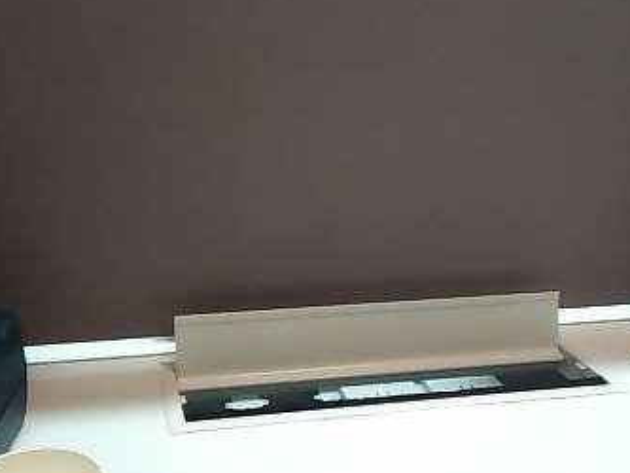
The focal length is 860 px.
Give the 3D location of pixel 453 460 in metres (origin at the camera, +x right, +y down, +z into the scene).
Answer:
(0.101, 0.164, 0.623)

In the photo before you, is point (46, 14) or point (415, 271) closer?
point (46, 14)

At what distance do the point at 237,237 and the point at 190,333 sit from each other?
0.096 m

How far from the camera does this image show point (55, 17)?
2.241 ft

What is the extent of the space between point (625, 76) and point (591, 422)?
0.329m

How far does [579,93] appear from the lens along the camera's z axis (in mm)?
804

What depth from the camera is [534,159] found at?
81.3 centimetres

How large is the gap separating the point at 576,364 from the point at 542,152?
0.200 m

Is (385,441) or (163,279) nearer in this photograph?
(385,441)

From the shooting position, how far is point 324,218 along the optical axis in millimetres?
782

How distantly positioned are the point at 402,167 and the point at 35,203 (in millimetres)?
323

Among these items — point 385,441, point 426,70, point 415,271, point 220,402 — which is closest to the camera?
point 385,441

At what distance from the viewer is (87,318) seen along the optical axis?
76.2cm

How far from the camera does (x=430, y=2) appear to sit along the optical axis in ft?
2.448

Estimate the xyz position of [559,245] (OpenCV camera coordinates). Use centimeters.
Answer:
(24.0, 0.9, 84.8)

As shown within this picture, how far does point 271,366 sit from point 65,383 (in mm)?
179

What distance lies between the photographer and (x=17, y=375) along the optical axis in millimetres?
635

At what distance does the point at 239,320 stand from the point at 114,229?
134mm

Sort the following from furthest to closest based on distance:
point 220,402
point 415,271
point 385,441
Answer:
1. point 415,271
2. point 220,402
3. point 385,441

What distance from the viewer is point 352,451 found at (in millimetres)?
633

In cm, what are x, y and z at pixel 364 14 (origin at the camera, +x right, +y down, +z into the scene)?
(4.2, -18.9, 73.6)

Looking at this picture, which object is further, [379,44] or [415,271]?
[415,271]

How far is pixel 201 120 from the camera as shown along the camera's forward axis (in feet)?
2.399
